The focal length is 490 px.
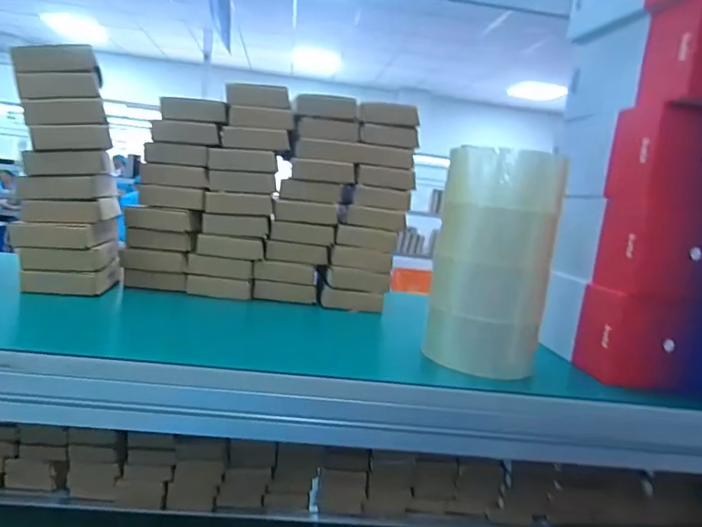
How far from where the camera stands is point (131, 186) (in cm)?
56.8

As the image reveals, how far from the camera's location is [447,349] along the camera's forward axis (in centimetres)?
48.0

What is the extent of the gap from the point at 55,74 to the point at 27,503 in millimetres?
670

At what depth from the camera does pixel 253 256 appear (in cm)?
60.4

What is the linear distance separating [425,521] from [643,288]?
66.2cm

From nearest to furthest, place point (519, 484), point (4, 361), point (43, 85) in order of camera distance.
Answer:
1. point (4, 361)
2. point (43, 85)
3. point (519, 484)

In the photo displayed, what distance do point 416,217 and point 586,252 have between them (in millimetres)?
199

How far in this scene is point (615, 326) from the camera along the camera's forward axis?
474 mm

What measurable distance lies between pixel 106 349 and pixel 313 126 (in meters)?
0.378

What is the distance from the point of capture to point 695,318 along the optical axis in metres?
0.475

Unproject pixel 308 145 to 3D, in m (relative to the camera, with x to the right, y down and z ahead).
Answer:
(-0.054, -0.149, 0.609)

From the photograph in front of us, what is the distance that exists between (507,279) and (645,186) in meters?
0.153

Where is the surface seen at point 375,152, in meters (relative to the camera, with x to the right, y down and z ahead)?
(0.031, -0.144, 0.634)

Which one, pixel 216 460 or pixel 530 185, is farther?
pixel 216 460

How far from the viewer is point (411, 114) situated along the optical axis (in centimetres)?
65.8

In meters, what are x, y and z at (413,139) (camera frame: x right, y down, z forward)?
(0.082, -0.166, 0.654)

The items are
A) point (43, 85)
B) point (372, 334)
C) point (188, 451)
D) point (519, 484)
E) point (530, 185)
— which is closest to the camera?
point (530, 185)

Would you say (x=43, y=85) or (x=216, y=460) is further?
(x=216, y=460)

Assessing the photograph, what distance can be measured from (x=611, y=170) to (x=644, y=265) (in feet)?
0.338

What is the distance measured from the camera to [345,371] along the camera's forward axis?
63.9 centimetres

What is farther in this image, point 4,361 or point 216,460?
point 216,460

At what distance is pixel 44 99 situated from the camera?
48.6 centimetres

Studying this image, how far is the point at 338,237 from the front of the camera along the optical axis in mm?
619
